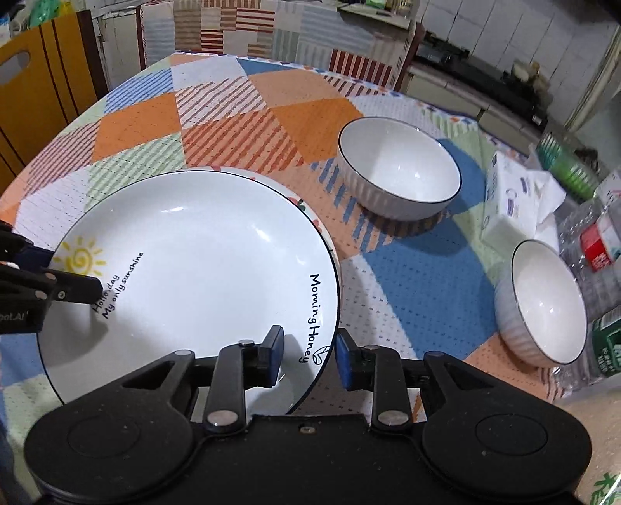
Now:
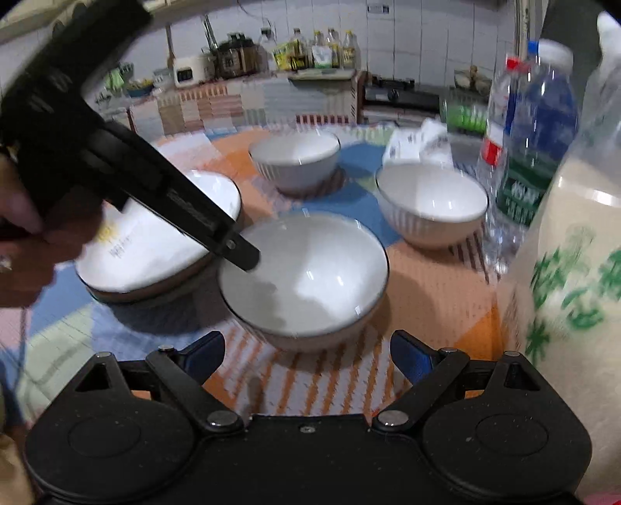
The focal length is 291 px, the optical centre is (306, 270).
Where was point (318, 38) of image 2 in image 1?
out of view
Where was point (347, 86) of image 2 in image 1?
[402, 36]
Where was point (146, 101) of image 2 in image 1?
[160, 2]
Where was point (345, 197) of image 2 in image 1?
[442, 246]
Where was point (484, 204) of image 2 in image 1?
[582, 330]
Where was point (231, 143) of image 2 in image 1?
[276, 86]
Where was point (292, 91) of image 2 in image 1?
[337, 22]
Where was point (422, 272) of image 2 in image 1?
hidden
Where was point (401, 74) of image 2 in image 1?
[456, 39]
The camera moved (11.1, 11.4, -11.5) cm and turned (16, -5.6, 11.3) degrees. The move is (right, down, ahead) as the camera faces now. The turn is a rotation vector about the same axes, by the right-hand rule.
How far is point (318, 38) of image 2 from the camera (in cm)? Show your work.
In image 1: out of view, so can't triangulate
Depth by eye ≈ 123.5 cm
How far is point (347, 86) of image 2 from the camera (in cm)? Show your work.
In image 1: (402, 36)
Lens distortion: too large to triangulate
Depth by eye ≈ 108.4 cm
